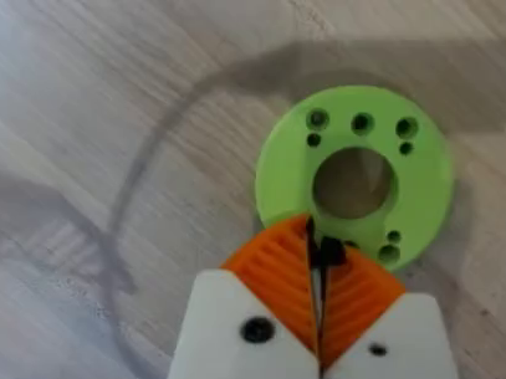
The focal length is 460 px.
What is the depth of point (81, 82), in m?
0.210
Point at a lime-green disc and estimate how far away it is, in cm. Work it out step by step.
Location: (393, 234)
Opposite edges: (268, 137), (449, 201)
Span in the image = sqrt((449 - 268)**2 + (201 - 137)**2) = 192 px
True span ~ 8.8 cm
Depth = focal length * true span / span in the image = 460 * 8.8 / 192 = 21.1 cm
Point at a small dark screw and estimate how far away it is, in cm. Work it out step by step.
Location: (257, 331)
Opposite edges: (240, 330), (274, 330)
Span in the image = 274 - 240 = 34 px
True span ~ 1.0 cm
Depth = focal length * true span / span in the image = 460 * 1.0 / 34 = 13.5 cm
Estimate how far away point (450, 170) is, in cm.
20.5
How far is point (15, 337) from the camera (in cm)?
24.6
